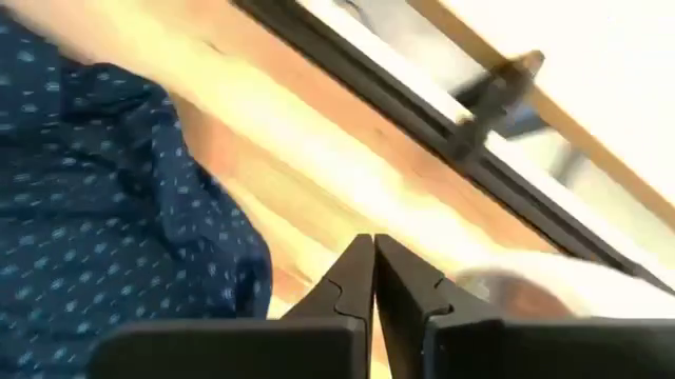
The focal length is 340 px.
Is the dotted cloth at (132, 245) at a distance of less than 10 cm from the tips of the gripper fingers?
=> no
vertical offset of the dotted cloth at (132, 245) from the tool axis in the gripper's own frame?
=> down 4.8 cm
